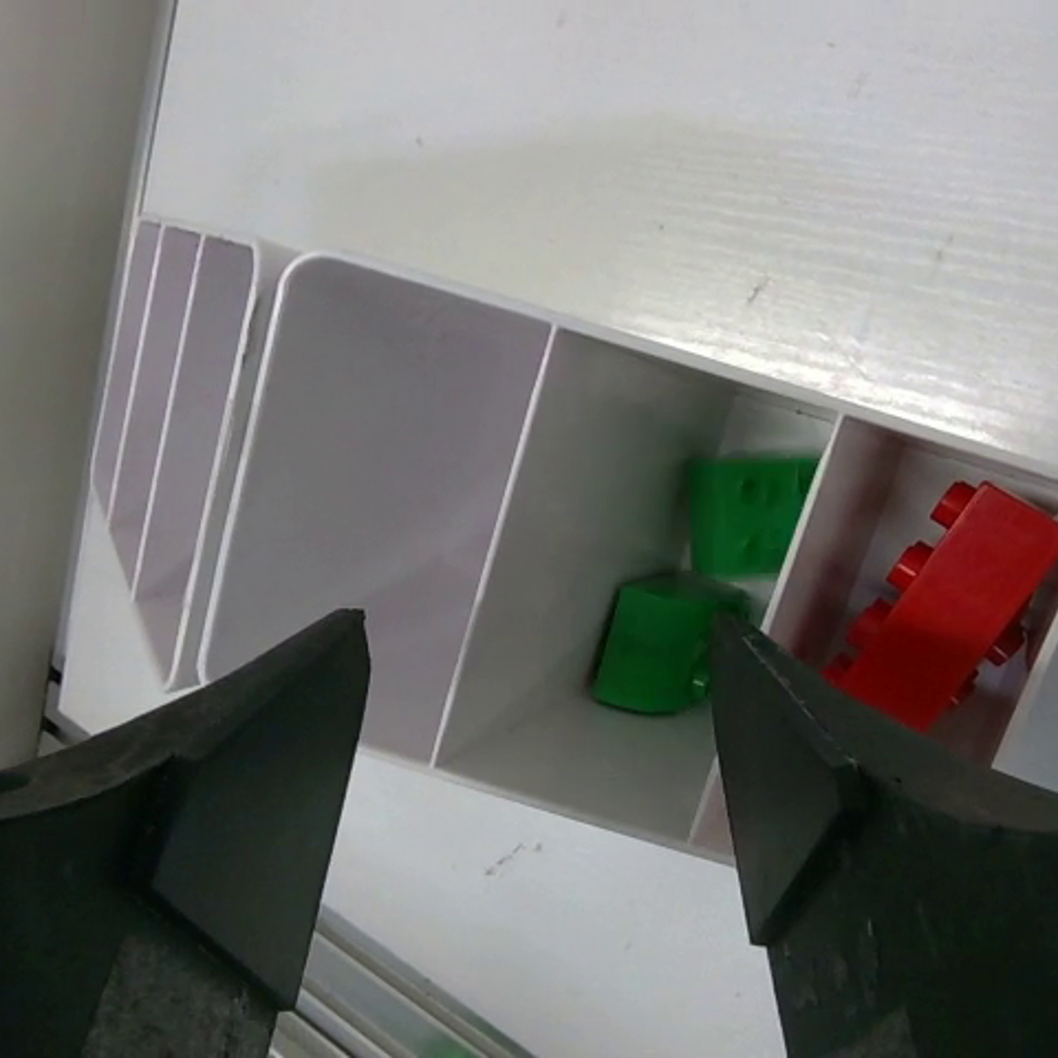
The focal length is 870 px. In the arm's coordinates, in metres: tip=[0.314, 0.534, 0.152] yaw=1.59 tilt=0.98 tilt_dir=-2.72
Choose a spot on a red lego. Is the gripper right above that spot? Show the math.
Red lego: pixel (924, 644)
Where the gripper would land: (738, 594)
Error right in the picture ≈ 0.054 m
Error up in the picture ≈ -0.005 m
Picture right, in the arm's axes = (cos(yaw), sin(yaw)) = (cos(1.59), sin(1.59)) = (-0.019, 1.000)
Picture up, in the arm's axes = (-sin(yaw), cos(yaw)) = (-1.000, -0.019)
Move = error right × picture right + error up × picture up = 0.054 × (-0.019, 1.000) + (-0.005) × (-1.000, -0.019) = (0.004, 0.054) m
Goal = tip + move = (0.314, 0.534) + (0.004, 0.054) = (0.318, 0.588) m
Length of the move = √(0.004² + 0.054²) = 0.054 m
Lined up (within 0.02 m)? 0.054 ≥ 0.02, so no
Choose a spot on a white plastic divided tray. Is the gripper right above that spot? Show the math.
White plastic divided tray: pixel (452, 463)
Where the gripper would land: (738, 594)
Error right in the picture ≈ -0.058 m
Error up in the picture ≈ 0.035 m
Picture right, in the arm's axes = (cos(yaw), sin(yaw)) = (cos(1.59), sin(1.59)) = (-0.019, 1.000)
Picture up, in the arm's axes = (-sin(yaw), cos(yaw)) = (-1.000, -0.019)
Move = error right × picture right + error up × picture up = -0.058 × (-0.019, 1.000) + 0.035 × (-1.000, -0.019) = (-0.034, -0.059) m
Goal = tip + move = (0.314, 0.534) + (-0.034, -0.059) = (0.280, 0.475) m
Length of the move = √((-0.034)² + (-0.059)²) = 0.068 m
Lined up (within 0.02 m)? 0.068 ≥ 0.02, so no
